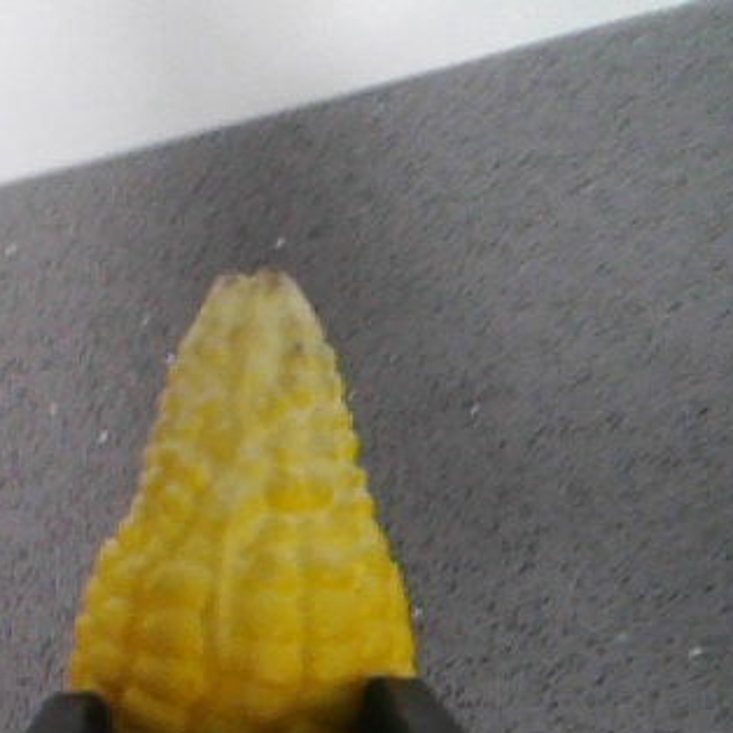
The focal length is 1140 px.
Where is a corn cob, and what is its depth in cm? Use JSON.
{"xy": [246, 603], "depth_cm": 11.0}
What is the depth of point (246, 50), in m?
0.46
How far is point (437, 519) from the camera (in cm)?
41.8
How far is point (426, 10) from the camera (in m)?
0.46
